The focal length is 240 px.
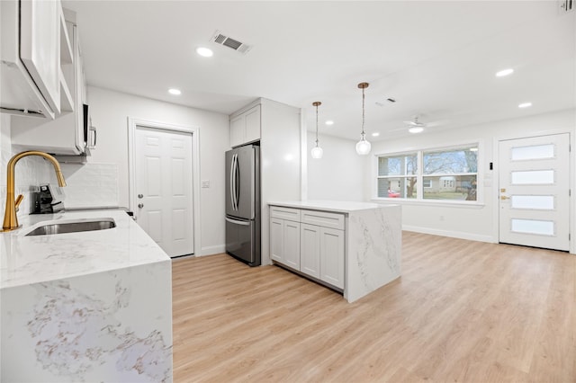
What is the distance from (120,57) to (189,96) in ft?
3.43

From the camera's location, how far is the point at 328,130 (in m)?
5.77

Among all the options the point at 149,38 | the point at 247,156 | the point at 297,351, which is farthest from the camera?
the point at 247,156

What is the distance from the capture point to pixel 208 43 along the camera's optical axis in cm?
227

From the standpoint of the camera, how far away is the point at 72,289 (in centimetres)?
62

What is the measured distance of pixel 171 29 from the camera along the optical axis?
2068 millimetres

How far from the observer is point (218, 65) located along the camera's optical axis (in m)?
2.66

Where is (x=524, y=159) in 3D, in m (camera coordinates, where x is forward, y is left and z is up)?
(4.53, -4.39, 0.59)

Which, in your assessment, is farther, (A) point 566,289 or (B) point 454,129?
(B) point 454,129

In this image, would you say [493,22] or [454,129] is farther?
[454,129]

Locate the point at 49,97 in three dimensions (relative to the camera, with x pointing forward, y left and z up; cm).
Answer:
(89, 87, 34)

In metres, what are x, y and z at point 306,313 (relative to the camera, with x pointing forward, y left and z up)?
(2.22, -0.17, -1.11)

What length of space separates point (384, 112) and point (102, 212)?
14.2 ft

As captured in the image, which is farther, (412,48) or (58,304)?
(412,48)

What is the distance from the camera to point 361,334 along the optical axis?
74.9 inches

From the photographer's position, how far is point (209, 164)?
4.11 metres

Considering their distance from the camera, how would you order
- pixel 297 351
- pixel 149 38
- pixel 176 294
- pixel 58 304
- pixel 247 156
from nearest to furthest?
pixel 58 304 < pixel 297 351 < pixel 149 38 < pixel 176 294 < pixel 247 156

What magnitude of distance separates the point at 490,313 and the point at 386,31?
268 centimetres

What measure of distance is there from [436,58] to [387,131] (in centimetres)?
329

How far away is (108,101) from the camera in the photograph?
3229 mm

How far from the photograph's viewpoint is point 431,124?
4.99 meters

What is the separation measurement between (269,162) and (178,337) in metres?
2.43

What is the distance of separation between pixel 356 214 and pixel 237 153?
6.96 ft
